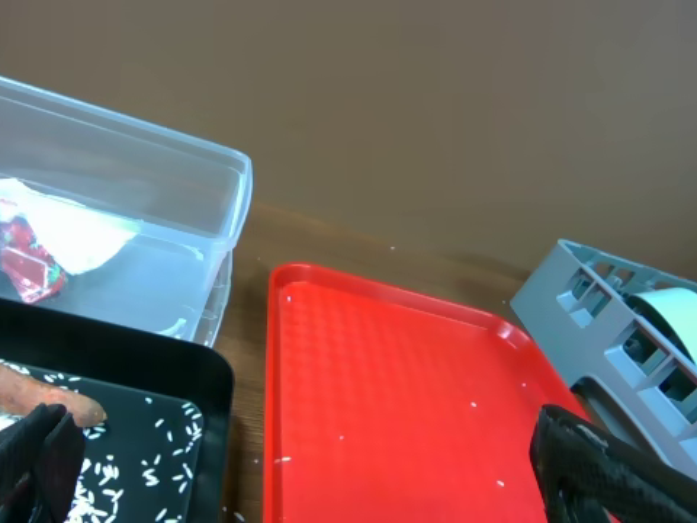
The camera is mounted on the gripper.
Is the red tray seen at (411, 385) less than 700 mm from where the fingers end? Return a boolean. True
What forward advance puts the fingertips level with the black tray seen at (26, 334)? I need it in millimeters. 162 mm.
